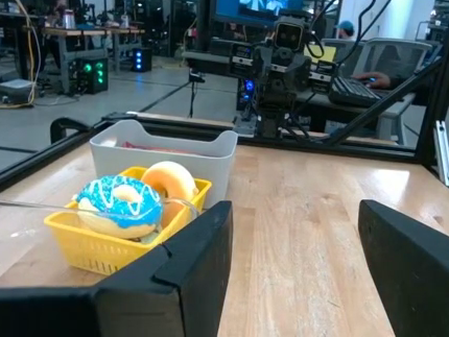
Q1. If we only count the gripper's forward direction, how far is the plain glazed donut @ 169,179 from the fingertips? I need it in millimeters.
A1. 264 millimeters

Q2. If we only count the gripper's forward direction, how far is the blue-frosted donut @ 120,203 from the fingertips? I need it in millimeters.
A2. 195 millimeters

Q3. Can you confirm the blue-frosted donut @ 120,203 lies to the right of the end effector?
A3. no

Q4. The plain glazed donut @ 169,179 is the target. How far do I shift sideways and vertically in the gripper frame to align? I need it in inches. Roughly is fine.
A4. left 5 inches, down 4 inches

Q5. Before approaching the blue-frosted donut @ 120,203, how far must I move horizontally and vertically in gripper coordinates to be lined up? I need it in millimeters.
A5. left 151 millimeters, down 104 millimeters

